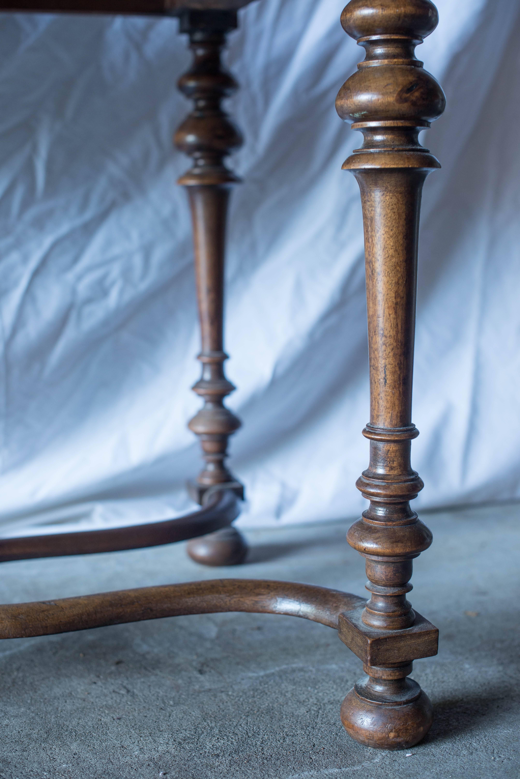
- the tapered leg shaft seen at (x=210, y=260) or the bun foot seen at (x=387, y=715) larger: the tapered leg shaft
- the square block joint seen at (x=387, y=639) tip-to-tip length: 7.6 cm
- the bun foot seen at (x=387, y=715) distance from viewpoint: 93.7 cm
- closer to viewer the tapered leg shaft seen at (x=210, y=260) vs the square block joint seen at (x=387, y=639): the square block joint
